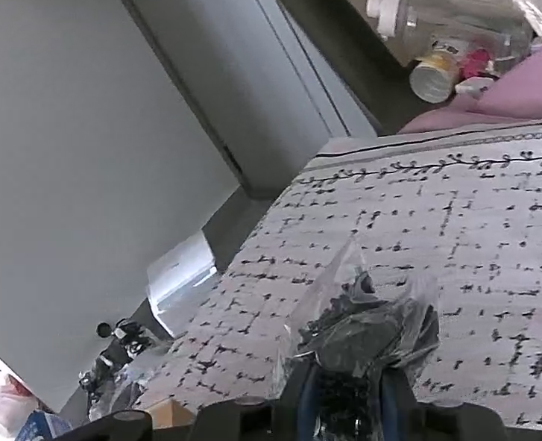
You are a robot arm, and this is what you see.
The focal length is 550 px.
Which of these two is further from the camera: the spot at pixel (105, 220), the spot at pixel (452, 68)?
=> The spot at pixel (105, 220).
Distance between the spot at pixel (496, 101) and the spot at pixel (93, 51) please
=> 1.19m.
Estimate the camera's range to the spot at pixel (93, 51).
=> 1.46m.
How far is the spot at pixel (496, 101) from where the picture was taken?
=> 0.60m.
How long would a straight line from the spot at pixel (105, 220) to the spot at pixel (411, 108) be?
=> 1.00m.
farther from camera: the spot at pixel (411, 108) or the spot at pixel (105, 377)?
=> The spot at pixel (105, 377).
